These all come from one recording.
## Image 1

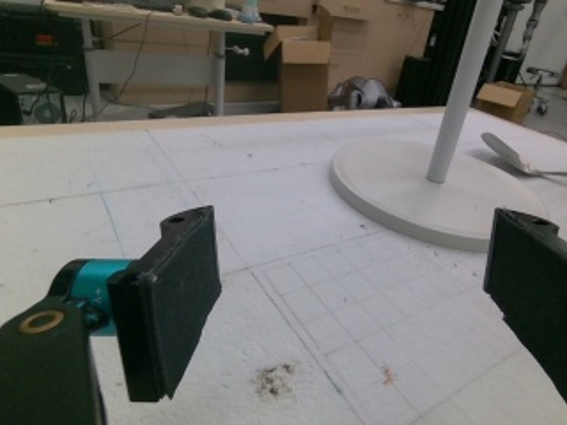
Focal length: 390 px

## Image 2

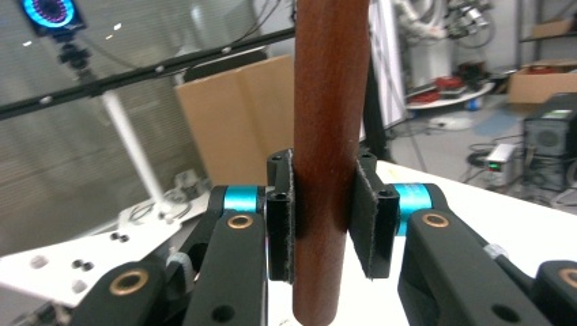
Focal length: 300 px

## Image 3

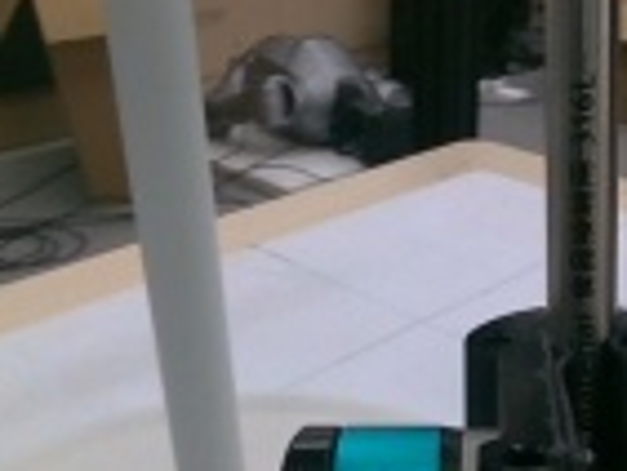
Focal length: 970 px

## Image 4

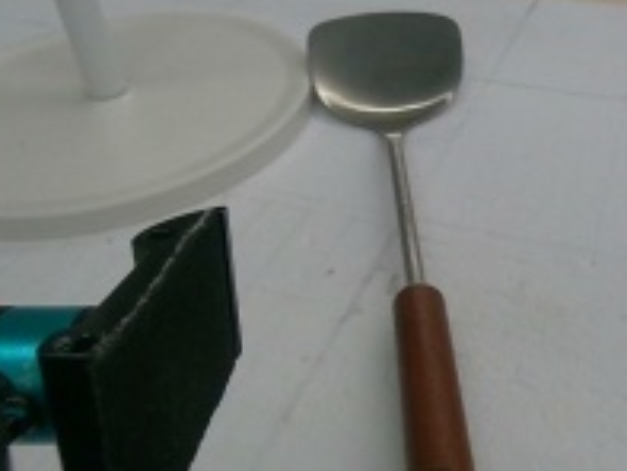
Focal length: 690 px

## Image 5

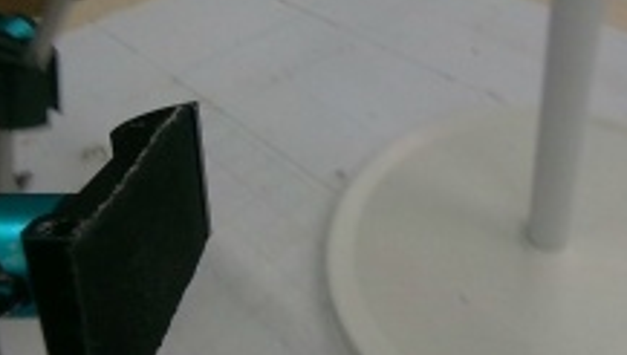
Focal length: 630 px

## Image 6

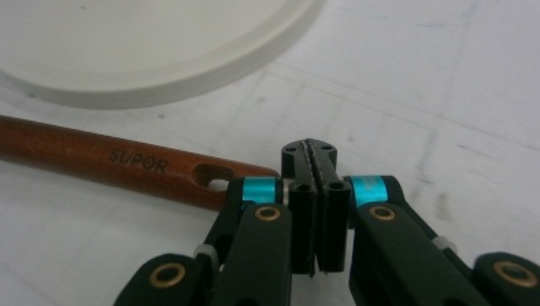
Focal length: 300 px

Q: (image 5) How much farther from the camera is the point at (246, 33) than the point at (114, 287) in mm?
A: 422
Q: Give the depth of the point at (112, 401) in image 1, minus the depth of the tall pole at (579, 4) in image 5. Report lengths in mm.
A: -39
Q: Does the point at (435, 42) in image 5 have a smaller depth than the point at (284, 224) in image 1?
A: no
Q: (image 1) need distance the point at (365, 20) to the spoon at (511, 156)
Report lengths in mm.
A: 2976
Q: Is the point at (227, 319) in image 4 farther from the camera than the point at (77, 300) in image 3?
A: no
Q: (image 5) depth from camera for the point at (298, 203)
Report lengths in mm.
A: 344
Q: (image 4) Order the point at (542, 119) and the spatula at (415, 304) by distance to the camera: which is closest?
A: spatula at (415, 304)
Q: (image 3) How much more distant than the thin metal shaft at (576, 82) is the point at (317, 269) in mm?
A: 439
